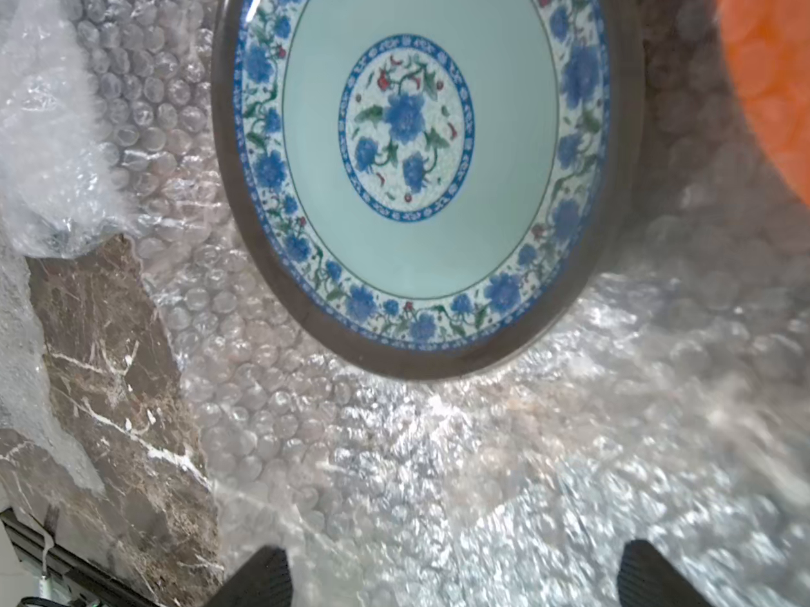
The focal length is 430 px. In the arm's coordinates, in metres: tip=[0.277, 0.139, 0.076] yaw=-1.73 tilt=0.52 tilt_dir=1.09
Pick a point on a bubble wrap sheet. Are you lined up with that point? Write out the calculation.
Bubble wrap sheet: at (762, 410)
Going straight down, the gripper lands at: (548, 419)
Gap right in the picture ≈ 0.060 m
Gap up in the picture ≈ 0.020 m
Picture right, in the arm's axes = (cos(yaw), sin(yaw)) = (cos(-1.73), sin(-1.73)) = (-0.159, -0.987)
Picture up, in the arm's axes = (-sin(yaw), cos(yaw)) = (0.987, -0.159)
Move = gap right × picture right + gap up × picture up = 0.060 × (-0.159, -0.987) + 0.020 × (0.987, -0.159) = (0.010, -0.062) m
Goal = tip + move = (0.277, 0.139) + (0.010, -0.062) = (0.287, 0.077) m
Distance to move = √(0.010² + (-0.062)²) = 0.063 m
Lined up (within 0.02 m)? 0.063 ≥ 0.02, so no
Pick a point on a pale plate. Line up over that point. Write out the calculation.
Pale plate: at (427, 141)
Going straight down, the gripper lands at: (548, 419)
Gap right in the picture ≈ -0.047 m
Gap up in the picture ≈ 0.087 m
Picture right, in the arm's axes = (cos(yaw), sin(yaw)) = (cos(-1.73), sin(-1.73)) = (-0.159, -0.987)
Picture up, in the arm's axes = (-sin(yaw), cos(yaw)) = (0.987, -0.159)
Move = gap right × picture right + gap up × picture up = -0.047 × (-0.159, -0.987) + 0.087 × (0.987, -0.159) = (0.093, 0.033) m
Goal = tip + move = (0.277, 0.139) + (0.093, 0.033) = (0.370, 0.172) m
Distance to move = √(0.093² + 0.033²) = 0.099 m
Lined up already (within 0.02 m)? 0.099 ≥ 0.02, so no
